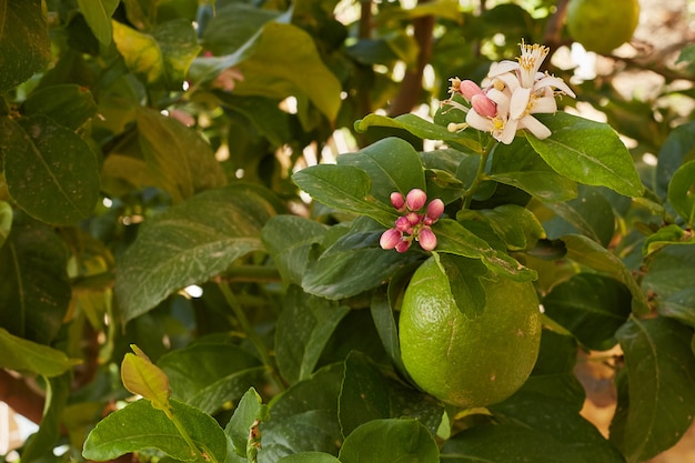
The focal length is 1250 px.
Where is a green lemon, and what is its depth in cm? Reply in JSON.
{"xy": [466, 340], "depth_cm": 51.0}
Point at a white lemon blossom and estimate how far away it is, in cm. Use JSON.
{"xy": [512, 97], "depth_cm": 48.5}
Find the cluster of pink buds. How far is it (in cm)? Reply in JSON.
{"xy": [412, 221], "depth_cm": 49.5}
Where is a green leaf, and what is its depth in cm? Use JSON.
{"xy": [190, 245], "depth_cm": 67.3}
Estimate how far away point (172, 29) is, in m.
0.726
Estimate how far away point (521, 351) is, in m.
0.518
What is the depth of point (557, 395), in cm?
64.7
